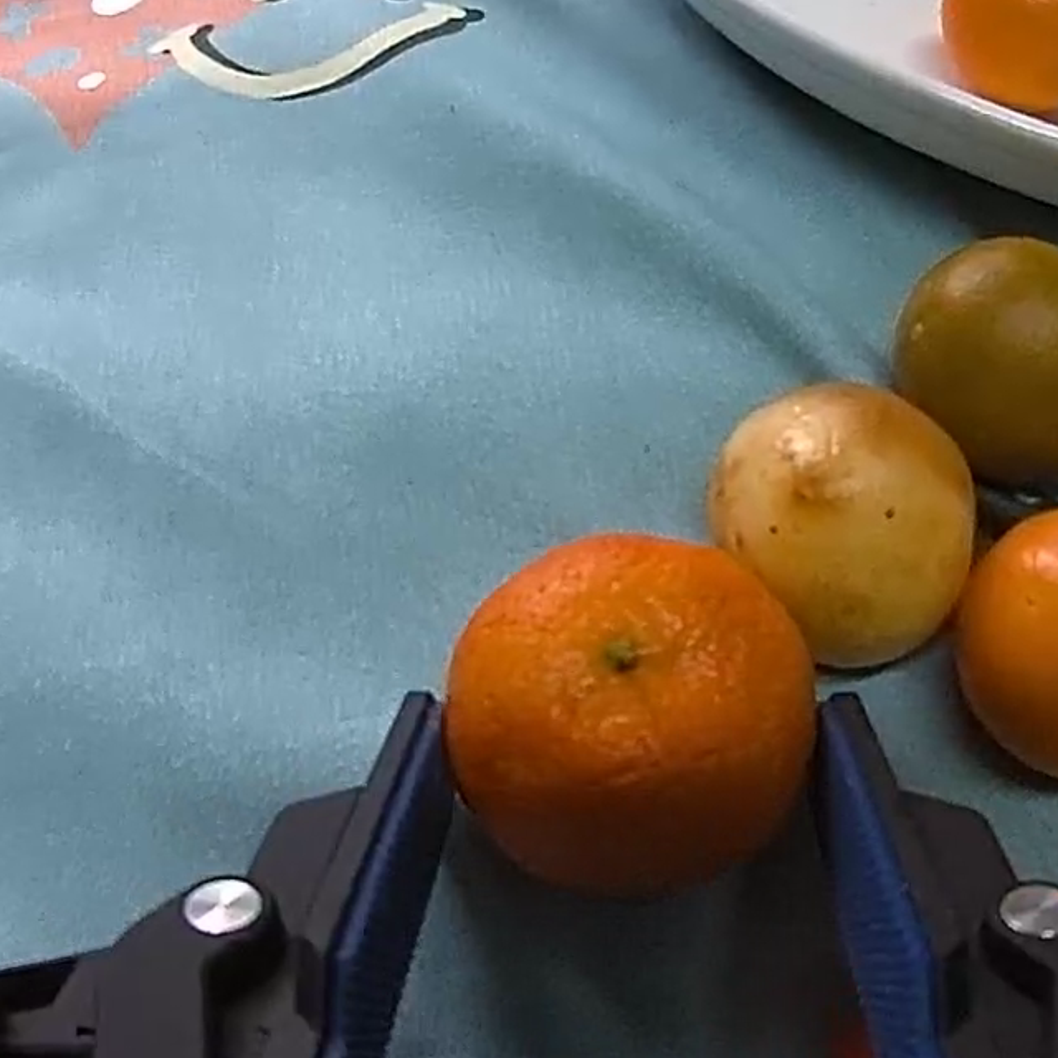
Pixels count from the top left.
From the viewpoint of this photo, the big orange at [630, 695] is four inches away.
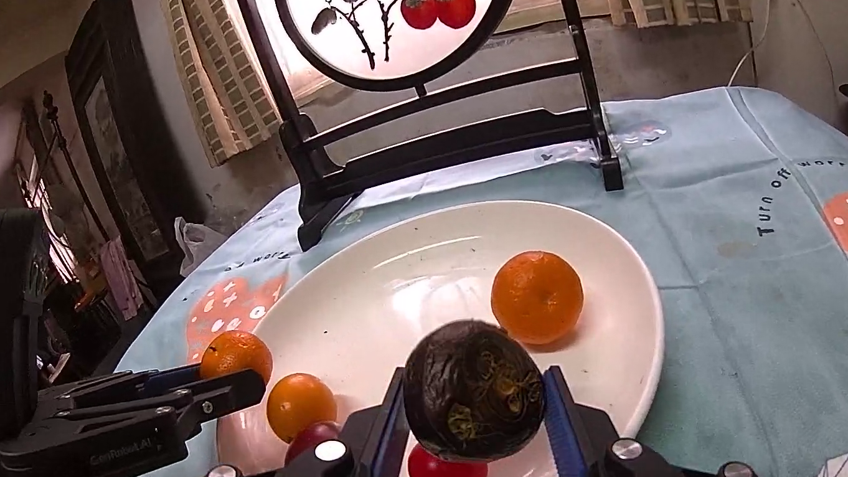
From the viewpoint of this photo, the dark brown fruit at [473, 392] is four inches away.
